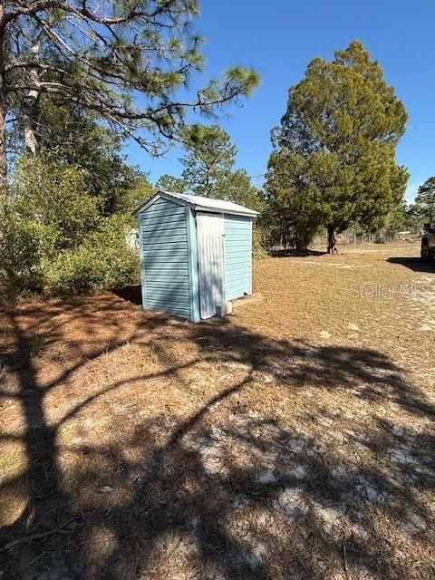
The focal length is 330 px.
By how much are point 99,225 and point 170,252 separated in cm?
271

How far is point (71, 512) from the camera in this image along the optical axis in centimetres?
160

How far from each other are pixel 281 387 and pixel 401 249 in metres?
19.7

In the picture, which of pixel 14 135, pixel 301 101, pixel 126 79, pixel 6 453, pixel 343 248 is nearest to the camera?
pixel 6 453

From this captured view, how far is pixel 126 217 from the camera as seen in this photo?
7.41 m

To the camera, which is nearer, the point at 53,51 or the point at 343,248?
the point at 53,51

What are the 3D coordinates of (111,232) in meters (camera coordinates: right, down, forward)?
(-2.16, -1.18, 6.80)

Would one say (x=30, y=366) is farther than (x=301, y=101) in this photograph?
No

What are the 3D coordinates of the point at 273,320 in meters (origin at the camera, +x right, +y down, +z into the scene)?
(0.85, 0.46, 5.07)

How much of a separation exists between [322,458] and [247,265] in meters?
5.03

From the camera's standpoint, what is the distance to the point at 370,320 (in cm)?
507

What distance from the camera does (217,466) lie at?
193 centimetres

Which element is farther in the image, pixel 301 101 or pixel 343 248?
pixel 343 248

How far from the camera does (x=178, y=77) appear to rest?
5.54 m

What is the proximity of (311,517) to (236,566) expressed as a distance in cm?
44

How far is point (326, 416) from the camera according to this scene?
2449 millimetres

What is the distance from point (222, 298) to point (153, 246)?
1422 millimetres

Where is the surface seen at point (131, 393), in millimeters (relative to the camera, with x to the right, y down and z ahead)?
(-704, 854, 2736)

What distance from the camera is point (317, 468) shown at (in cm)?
192

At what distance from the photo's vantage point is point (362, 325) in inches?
189

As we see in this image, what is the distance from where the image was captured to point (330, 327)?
15.4ft

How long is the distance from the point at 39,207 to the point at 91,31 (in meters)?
3.12

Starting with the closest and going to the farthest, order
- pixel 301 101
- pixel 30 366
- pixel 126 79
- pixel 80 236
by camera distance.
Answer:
pixel 30 366
pixel 126 79
pixel 80 236
pixel 301 101
